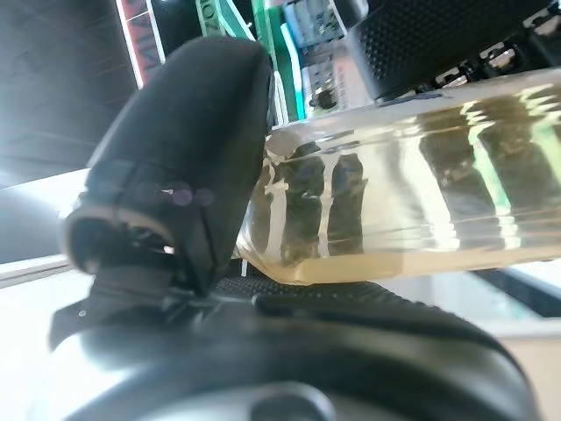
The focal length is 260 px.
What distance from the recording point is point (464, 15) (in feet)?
0.398

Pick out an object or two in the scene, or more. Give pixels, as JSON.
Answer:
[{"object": "bottle", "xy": [420, 201]}]
